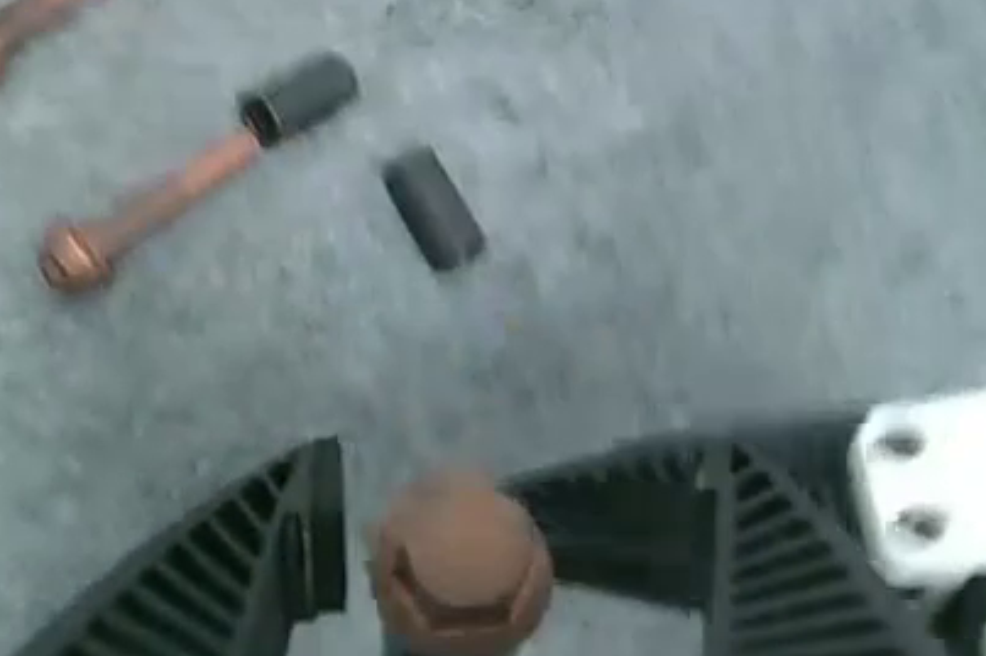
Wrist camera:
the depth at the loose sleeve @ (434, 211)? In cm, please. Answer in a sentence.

Seen from the camera, the loose sleeve @ (434, 211) lies at a depth of 33 centimeters.

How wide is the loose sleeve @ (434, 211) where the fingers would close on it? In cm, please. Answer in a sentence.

The loose sleeve @ (434, 211) is roughly 2 centimeters across.

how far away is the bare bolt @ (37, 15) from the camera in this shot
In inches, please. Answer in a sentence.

The distance from the camera to the bare bolt @ (37, 15) is 12 inches.

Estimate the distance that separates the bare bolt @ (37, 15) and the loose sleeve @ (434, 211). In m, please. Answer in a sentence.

Measured point to point, the bare bolt @ (37, 15) and the loose sleeve @ (434, 211) are 0.13 meters apart.

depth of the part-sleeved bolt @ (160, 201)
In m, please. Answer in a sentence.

Relative to the camera, the part-sleeved bolt @ (160, 201) sits at a depth of 0.30 meters.

